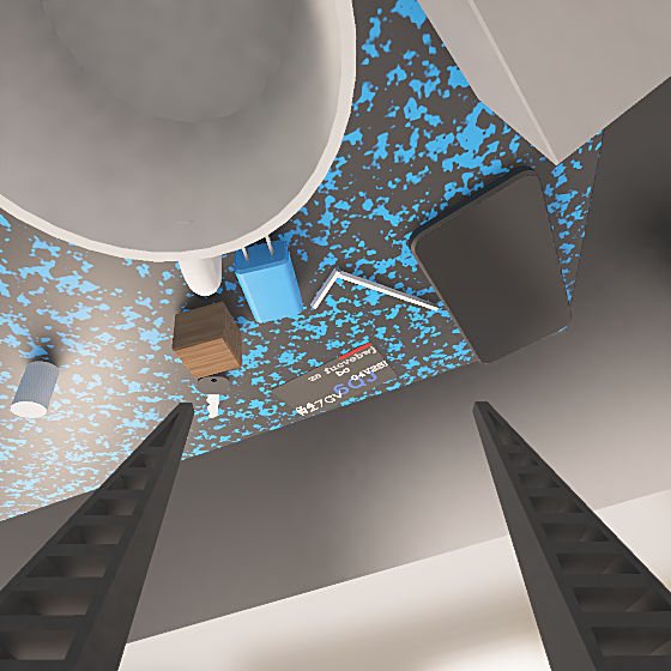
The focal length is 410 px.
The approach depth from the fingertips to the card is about 5.8 inches.
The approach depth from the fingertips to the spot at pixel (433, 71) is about 4.6 inches.
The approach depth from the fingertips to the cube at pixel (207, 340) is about 3.6 inches.
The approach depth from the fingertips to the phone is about 5.4 inches.
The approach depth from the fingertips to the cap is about 3.4 inches.
